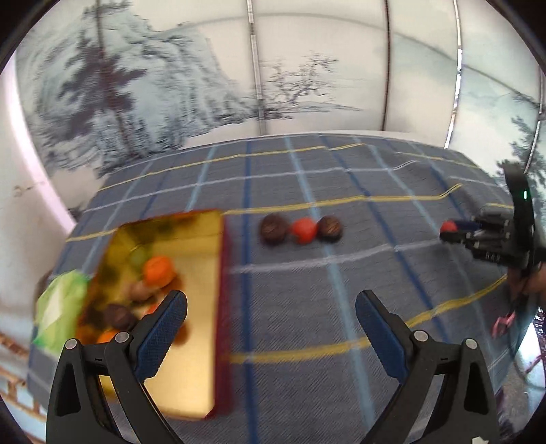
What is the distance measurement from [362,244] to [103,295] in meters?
0.353

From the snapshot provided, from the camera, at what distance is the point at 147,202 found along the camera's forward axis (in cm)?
38.2

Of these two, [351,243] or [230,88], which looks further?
[230,88]

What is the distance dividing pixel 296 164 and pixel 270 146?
0.126m

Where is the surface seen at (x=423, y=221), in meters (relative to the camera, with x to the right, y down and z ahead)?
(0.254, -0.019, 0.285)

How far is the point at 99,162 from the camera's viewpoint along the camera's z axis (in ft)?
1.874

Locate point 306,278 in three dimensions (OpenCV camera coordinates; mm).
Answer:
(40, 54, 238)

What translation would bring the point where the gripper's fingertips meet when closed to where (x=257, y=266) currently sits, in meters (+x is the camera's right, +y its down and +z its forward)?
(-0.017, 0.007, 0.124)

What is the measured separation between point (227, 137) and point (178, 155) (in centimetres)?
20.7

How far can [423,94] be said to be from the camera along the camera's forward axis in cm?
57.8

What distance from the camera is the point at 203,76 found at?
19.91 inches

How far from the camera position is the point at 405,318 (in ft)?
0.601

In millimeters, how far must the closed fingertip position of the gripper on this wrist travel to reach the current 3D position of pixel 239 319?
101

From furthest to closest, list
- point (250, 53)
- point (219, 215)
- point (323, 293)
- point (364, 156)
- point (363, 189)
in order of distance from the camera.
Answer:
1. point (250, 53)
2. point (364, 156)
3. point (363, 189)
4. point (219, 215)
5. point (323, 293)

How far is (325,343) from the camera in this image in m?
0.181

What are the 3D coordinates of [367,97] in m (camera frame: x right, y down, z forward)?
(0.359, -0.509, 0.613)

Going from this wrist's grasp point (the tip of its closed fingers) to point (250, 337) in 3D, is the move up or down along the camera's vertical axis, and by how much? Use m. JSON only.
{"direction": "down", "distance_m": 0.071}

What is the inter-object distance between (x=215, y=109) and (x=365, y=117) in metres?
0.559

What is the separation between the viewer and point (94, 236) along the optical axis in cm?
32.5

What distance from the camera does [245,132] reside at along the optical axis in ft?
2.236

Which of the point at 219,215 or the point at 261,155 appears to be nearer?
the point at 219,215

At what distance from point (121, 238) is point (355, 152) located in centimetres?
52.5

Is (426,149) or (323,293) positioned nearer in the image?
(323,293)

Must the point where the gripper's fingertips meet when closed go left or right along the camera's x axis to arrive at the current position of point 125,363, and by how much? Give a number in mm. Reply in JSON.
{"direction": "left", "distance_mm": 49}

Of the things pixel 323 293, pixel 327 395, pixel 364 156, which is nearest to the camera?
pixel 327 395

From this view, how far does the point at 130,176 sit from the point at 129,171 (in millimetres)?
52

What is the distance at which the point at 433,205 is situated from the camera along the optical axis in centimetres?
31.2
